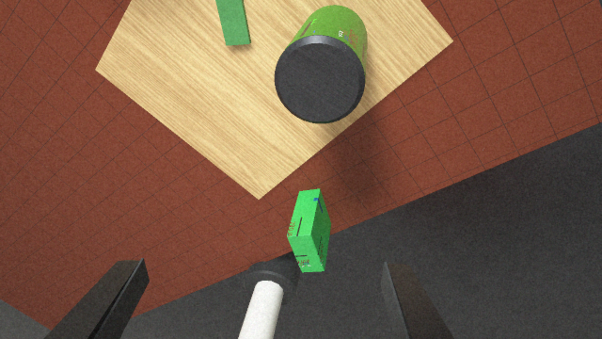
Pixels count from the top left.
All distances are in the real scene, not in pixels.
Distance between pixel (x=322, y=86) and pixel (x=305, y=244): 21.0 centimeters
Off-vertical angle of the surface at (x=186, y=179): 90 deg
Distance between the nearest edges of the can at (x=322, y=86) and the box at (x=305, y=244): 15.7 centimeters
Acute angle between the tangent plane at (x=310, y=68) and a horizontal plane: 0 deg
